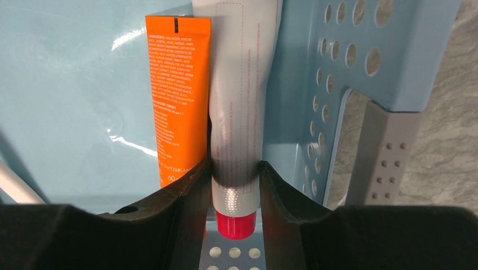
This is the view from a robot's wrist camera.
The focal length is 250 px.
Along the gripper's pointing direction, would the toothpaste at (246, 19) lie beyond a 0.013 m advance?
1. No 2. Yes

2

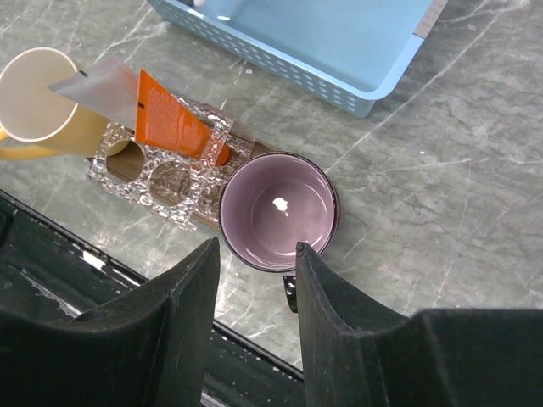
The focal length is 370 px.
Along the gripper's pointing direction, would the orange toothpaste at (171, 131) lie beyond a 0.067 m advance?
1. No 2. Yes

2

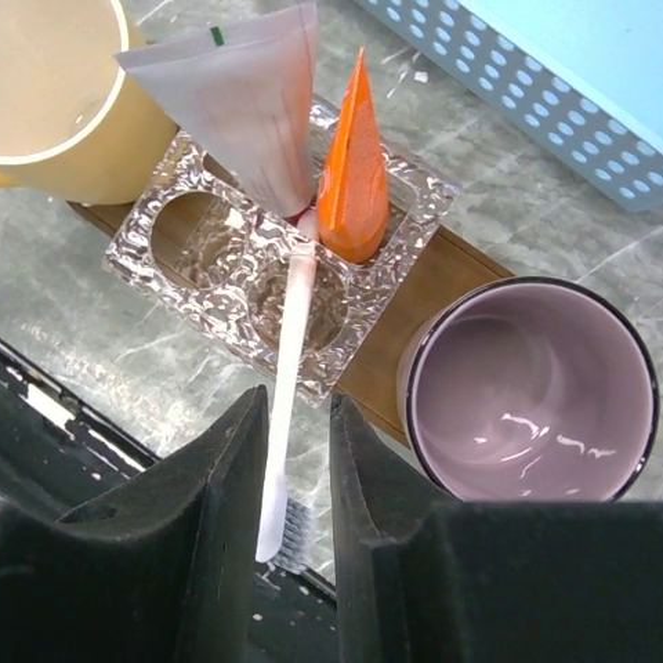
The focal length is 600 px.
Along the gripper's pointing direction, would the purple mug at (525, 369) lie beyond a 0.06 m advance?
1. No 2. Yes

2

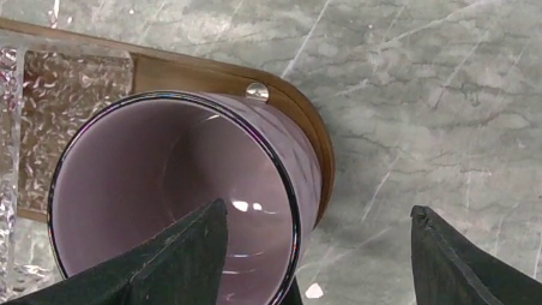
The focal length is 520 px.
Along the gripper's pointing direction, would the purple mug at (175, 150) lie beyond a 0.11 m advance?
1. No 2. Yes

1

